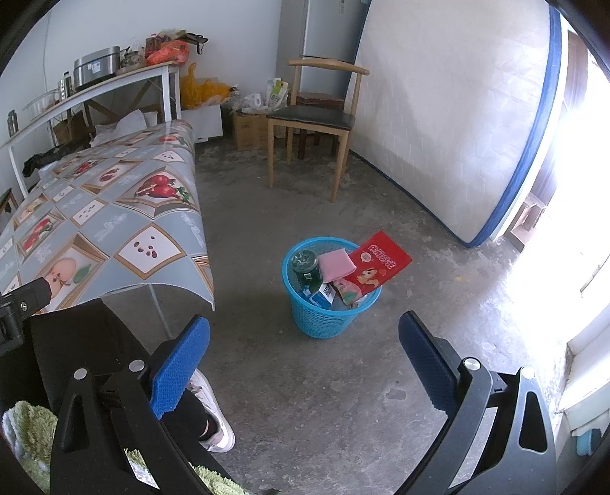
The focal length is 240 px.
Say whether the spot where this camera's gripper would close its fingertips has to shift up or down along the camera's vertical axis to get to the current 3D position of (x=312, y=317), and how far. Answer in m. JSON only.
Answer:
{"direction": "down", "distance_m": 0.123}

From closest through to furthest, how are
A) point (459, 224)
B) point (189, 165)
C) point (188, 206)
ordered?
point (188, 206), point (189, 165), point (459, 224)

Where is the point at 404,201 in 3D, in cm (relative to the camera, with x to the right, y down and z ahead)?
(60.8, -29.9, 128.2)

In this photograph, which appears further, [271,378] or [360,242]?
[360,242]

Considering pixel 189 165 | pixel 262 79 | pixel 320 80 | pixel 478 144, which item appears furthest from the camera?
pixel 262 79

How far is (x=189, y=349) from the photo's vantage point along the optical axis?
0.279 ft

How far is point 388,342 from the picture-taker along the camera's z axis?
661 millimetres

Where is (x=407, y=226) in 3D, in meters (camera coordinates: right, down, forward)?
(0.532, -0.125, 1.100)

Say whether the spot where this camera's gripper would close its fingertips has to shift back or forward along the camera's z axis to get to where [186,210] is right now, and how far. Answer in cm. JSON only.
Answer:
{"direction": "forward", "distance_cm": 17.5}

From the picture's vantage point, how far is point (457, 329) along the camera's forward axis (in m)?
0.692

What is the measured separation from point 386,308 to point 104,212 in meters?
0.808

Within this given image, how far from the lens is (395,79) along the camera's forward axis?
1.131m

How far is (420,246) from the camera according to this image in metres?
1.002

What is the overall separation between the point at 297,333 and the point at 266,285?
0.203m

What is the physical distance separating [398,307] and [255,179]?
3.319 ft

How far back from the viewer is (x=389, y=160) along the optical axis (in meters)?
1.407

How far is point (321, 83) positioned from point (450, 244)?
1572 millimetres

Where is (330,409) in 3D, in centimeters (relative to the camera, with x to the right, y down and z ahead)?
(7.4, 41.3, 50.8)

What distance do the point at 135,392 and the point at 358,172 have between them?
159.7 cm

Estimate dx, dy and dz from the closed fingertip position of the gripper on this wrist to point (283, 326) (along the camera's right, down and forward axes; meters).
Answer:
(-0.058, 0.189, 0.550)

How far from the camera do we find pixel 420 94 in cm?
101.9

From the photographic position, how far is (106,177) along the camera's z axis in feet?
1.135

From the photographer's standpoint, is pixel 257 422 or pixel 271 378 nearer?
pixel 257 422

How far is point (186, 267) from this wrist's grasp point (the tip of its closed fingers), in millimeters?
155

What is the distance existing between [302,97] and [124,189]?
1.296 metres

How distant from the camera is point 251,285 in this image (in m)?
0.775

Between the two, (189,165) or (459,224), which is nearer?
(189,165)
